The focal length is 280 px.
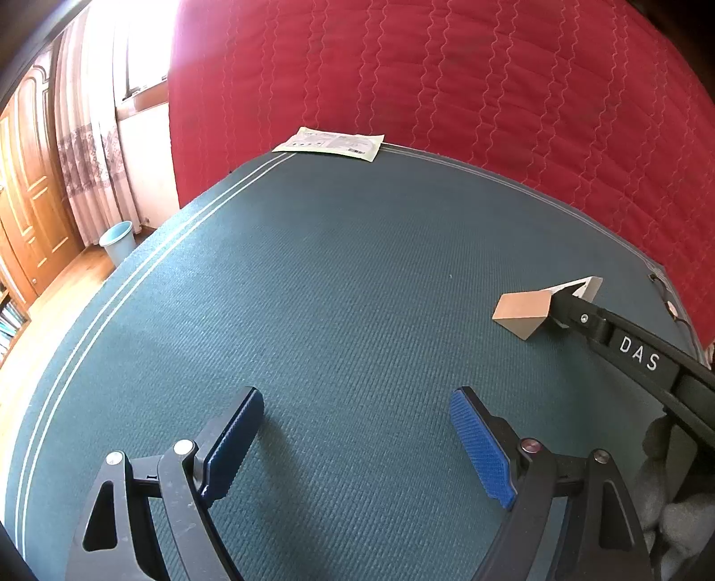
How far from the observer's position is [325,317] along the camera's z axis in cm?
15.9

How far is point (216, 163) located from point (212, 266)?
1.693 feet

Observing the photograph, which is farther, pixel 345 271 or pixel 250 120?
pixel 250 120

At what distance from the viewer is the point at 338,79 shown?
33.8cm

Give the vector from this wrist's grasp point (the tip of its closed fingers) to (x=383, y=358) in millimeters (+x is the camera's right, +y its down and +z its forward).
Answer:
(13, -11, 14)

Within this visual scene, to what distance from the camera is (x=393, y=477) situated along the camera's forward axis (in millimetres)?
106

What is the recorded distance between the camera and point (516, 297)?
16.9 cm

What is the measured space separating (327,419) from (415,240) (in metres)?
0.156

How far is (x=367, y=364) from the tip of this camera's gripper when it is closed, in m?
0.015

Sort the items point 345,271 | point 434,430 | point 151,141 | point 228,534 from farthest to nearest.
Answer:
point 151,141 > point 345,271 > point 434,430 > point 228,534

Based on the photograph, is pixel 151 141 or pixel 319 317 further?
pixel 151 141

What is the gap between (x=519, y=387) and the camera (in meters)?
0.137

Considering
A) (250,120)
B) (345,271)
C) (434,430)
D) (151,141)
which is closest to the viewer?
(434,430)

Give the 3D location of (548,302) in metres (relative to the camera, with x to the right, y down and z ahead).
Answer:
(0.119, -0.008, 0.145)

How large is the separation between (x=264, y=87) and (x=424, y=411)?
0.578 m

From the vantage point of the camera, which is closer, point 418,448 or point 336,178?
point 418,448

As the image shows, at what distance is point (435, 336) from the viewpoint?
15.6cm

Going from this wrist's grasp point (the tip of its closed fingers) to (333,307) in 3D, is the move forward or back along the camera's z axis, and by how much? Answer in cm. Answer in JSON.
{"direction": "forward", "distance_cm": 3.3}

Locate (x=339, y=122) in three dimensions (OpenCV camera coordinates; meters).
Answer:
(-0.034, -0.333, 0.394)

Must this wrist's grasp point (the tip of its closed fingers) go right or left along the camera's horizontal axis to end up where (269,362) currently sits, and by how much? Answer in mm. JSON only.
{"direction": "left", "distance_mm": 47}

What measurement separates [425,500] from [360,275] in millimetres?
139

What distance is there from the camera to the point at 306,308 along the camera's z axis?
162mm

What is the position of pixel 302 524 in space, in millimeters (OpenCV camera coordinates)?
(-24, 88, 89)

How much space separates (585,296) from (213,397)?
0.220 m

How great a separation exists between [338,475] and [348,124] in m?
0.490

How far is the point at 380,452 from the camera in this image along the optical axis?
4.45 inches

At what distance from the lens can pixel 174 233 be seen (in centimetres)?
20.4
